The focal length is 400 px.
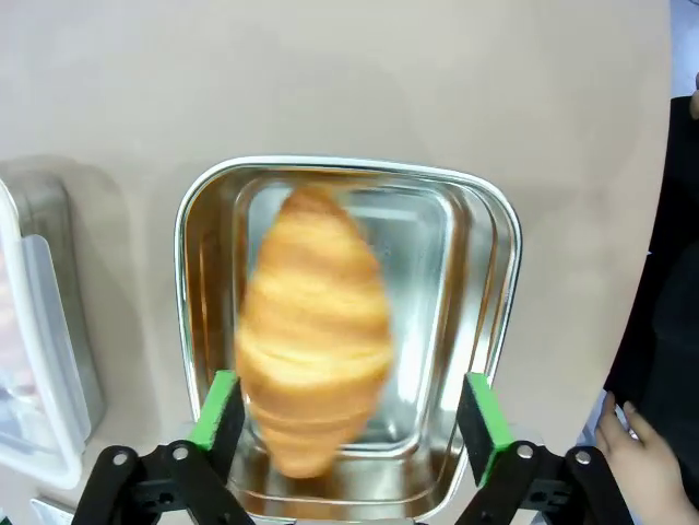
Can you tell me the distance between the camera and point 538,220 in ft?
0.62

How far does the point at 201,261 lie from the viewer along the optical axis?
5.99 inches

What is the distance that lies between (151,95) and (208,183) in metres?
0.09

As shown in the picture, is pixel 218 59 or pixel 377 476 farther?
pixel 377 476

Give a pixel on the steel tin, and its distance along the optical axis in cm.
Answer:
(489, 294), 15.8 cm

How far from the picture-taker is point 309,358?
155 millimetres

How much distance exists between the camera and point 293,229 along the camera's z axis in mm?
157

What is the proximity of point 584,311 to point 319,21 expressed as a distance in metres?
0.21

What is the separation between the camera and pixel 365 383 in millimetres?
164

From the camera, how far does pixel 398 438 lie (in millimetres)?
225

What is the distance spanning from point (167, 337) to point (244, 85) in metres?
0.14

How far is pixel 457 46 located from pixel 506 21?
31 mm

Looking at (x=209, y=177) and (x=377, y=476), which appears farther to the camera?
(x=377, y=476)

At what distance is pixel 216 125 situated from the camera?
173 mm

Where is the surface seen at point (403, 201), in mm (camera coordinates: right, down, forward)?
(25, -33, 185)

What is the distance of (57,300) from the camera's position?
158 mm

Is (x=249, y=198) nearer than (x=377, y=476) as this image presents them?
Yes

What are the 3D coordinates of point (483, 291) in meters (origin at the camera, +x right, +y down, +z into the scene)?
(0.056, 0.008, 0.163)
